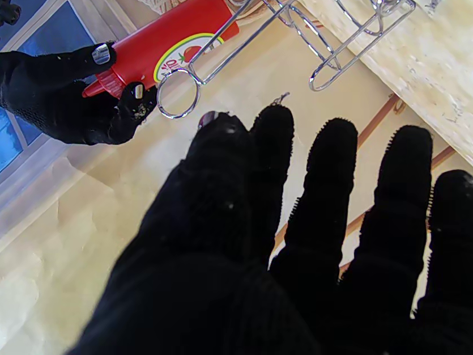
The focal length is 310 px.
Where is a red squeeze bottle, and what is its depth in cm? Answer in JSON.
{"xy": [160, 47], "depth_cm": 27.6}
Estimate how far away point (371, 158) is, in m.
0.436
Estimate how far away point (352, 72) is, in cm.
47.3
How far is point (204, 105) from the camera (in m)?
0.505
